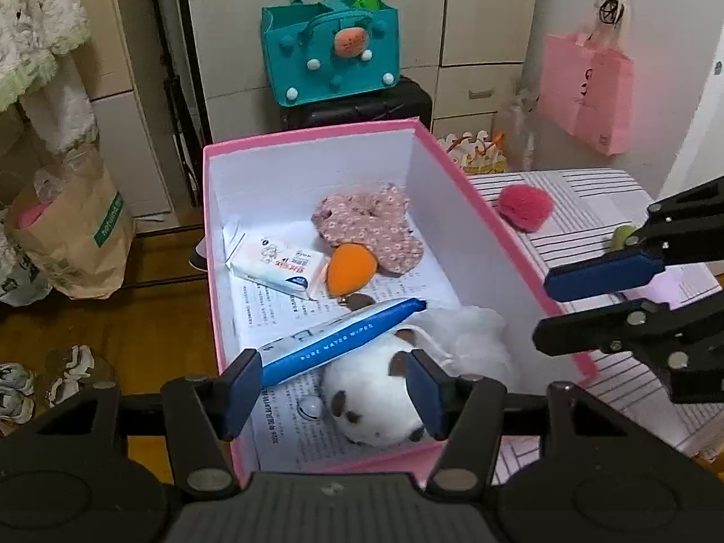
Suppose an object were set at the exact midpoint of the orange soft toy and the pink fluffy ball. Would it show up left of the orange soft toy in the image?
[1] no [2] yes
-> [1]
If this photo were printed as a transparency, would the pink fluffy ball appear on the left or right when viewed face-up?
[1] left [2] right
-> [2]
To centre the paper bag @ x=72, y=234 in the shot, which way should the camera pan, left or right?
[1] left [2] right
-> [1]
